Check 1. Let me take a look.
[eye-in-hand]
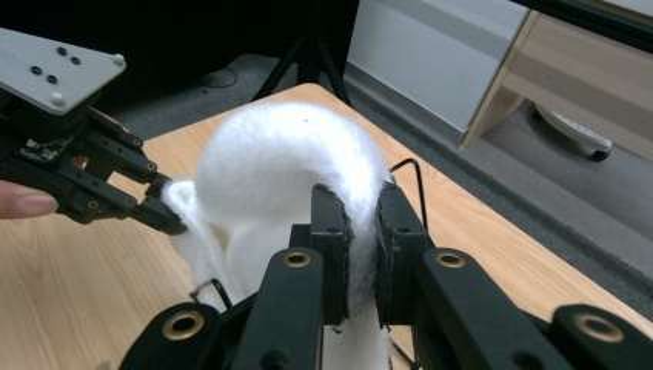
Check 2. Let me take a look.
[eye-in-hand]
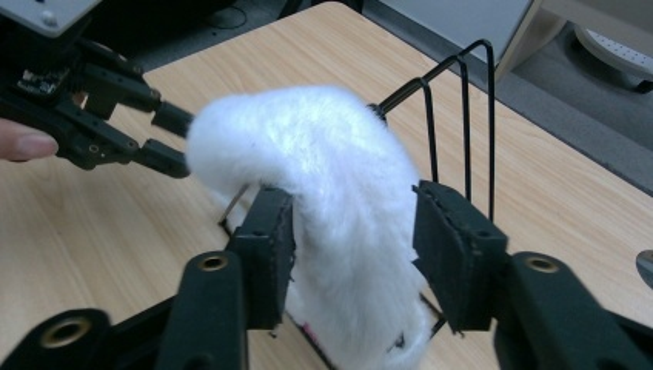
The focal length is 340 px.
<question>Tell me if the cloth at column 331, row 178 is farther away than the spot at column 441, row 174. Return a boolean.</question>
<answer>False</answer>
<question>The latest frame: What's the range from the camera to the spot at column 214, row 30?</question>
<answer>1.516 metres</answer>
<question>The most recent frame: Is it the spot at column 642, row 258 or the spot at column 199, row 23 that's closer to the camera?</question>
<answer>The spot at column 642, row 258</answer>
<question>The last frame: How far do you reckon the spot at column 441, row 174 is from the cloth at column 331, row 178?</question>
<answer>0.261 metres</answer>
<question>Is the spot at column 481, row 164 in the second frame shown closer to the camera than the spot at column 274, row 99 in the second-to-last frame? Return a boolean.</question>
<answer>True</answer>
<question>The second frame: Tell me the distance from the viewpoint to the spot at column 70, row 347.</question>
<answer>0.050 metres</answer>
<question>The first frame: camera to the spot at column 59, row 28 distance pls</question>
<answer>1.094 metres</answer>
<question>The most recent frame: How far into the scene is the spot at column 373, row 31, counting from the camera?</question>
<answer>0.504 metres</answer>
